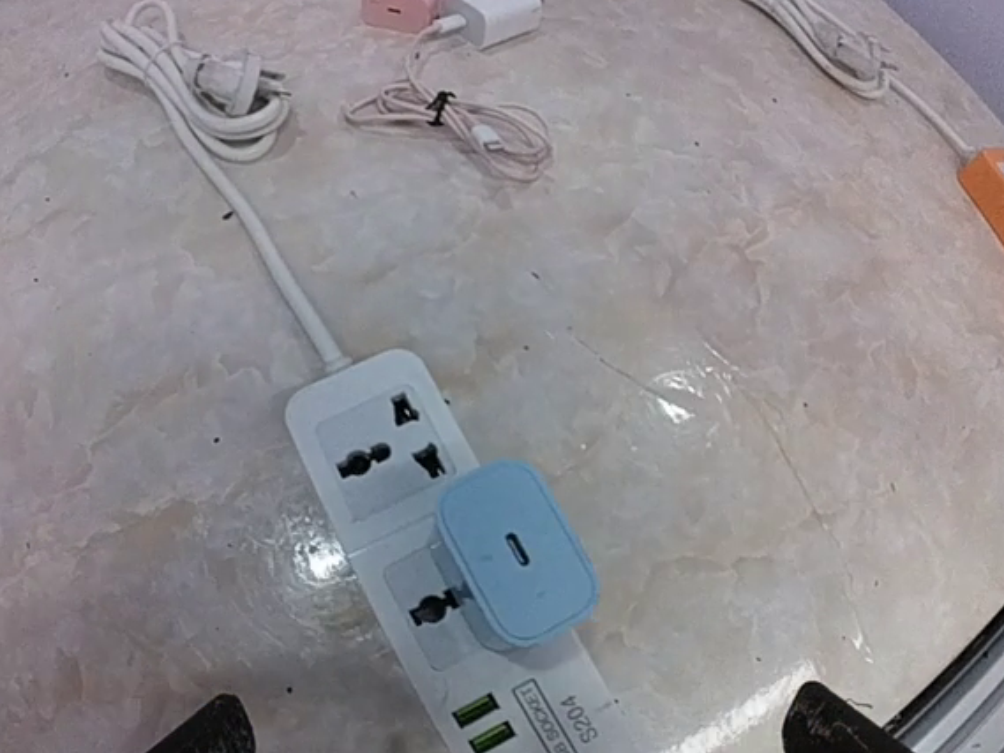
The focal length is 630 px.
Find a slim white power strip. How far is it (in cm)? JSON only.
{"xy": [530, 722], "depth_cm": 16.3}
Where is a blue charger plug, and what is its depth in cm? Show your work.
Pixel: (517, 563)
Endpoints: (465, 475), (553, 636)
Size in the image = √((553 - 465)² + (636 - 475)²) = 183 px
True size ≈ 4.2 cm
Depth = focal length · true size / size in the image = 630 · 4.2 / 183 = 14.5 cm
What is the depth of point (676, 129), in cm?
30.1
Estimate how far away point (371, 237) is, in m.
0.253
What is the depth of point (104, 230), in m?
0.242
